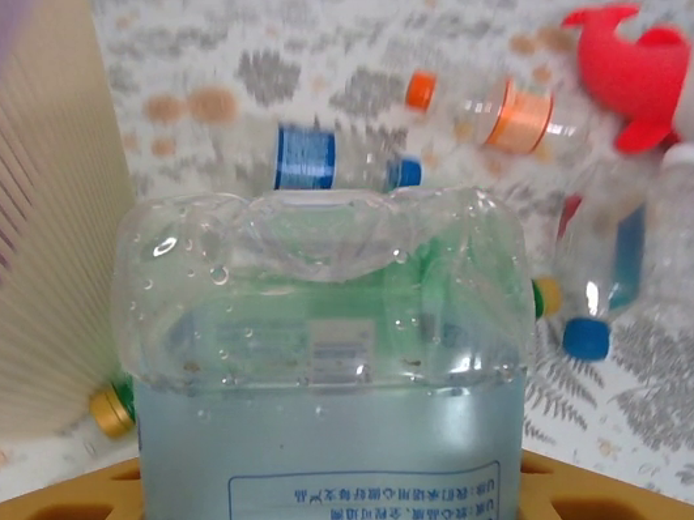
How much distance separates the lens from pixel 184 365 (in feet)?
0.198

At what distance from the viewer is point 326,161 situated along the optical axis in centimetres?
36.9

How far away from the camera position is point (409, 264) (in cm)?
6.4

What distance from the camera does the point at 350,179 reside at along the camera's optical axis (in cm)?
38.1

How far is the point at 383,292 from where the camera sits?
6.2cm

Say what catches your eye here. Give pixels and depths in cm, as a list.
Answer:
- held bottle (320,397): 5.9 cm
- plush (639,64): 47.7 cm

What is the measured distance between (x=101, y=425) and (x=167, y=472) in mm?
267

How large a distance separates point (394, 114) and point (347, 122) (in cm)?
4.5

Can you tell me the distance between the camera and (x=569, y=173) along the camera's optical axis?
1.572ft

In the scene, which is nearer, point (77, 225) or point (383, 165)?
point (77, 225)

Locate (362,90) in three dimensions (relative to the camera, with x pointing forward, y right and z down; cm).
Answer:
(47.4, 1.4, -15.3)

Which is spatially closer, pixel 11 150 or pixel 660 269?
pixel 11 150

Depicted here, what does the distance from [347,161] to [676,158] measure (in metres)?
0.293

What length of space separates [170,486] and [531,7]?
2.033 feet

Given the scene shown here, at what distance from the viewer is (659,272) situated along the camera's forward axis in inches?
15.53

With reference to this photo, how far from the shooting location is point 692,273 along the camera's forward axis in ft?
1.346

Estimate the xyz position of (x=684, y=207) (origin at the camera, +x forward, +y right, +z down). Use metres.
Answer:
(0.415, 0.263, -0.041)

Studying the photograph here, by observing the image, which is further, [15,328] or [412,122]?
[412,122]
